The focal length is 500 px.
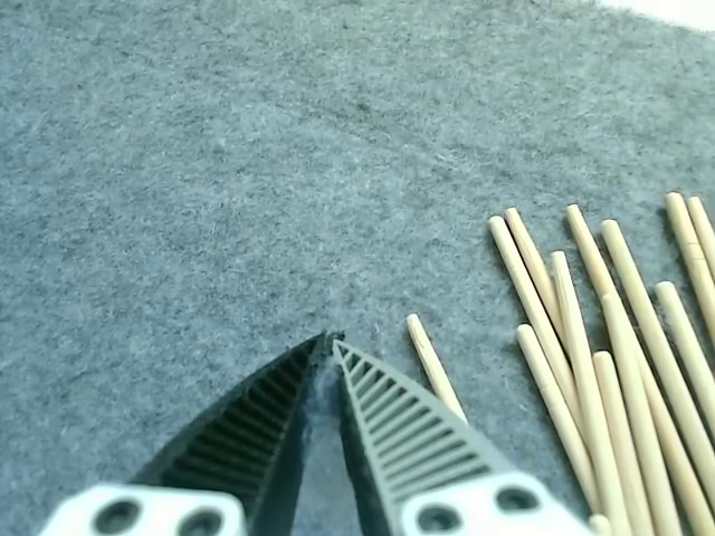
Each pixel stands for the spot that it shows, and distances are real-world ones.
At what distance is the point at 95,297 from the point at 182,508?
13.6 centimetres

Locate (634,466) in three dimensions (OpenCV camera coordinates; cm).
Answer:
(7.6, 5.5, 13.9)

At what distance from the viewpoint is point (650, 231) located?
17.6 centimetres

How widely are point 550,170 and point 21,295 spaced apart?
7.97 inches

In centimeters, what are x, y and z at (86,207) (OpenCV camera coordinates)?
(-10.8, -2.4, 20.2)

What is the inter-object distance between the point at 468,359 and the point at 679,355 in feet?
0.214

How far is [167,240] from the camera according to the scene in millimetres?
192

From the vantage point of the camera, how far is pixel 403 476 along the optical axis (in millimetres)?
83

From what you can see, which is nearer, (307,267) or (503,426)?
(503,426)

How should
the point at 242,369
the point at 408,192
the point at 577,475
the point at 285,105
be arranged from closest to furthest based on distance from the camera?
the point at 577,475 → the point at 242,369 → the point at 408,192 → the point at 285,105

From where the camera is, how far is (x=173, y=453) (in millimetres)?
85

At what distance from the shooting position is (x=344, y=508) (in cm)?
14.9

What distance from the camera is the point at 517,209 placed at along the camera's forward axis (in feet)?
0.604

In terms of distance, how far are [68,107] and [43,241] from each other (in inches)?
2.65

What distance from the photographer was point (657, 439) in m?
0.145

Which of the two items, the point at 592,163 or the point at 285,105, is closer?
the point at 592,163

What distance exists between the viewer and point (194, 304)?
0.180 meters

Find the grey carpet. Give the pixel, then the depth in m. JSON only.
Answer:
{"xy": [169, 168], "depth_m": 0.206}
